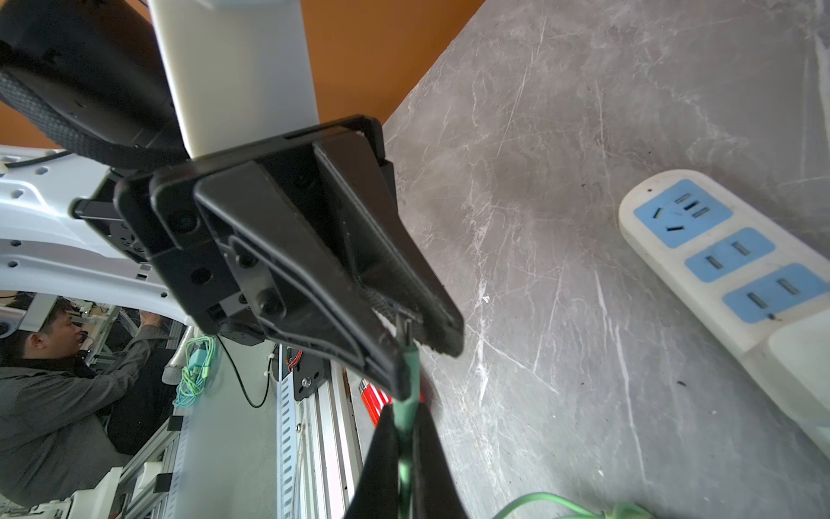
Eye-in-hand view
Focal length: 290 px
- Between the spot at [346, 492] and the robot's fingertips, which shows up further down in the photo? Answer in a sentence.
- The spot at [346, 492] is further down in the photo.
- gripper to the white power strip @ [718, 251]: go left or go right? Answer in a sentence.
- With respect to the fingers, the white power strip @ [718, 251] is located on the right.
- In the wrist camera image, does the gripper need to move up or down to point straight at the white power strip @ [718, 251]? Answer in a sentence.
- In the camera picture, the vertical way to aim at the white power strip @ [718, 251] is up.
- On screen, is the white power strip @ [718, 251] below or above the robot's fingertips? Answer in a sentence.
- In the frame, the white power strip @ [718, 251] is above the robot's fingertips.
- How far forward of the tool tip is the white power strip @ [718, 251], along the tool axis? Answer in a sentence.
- Depth-wise, along the approach, the white power strip @ [718, 251] lies in front of the fingers by 8.4cm.
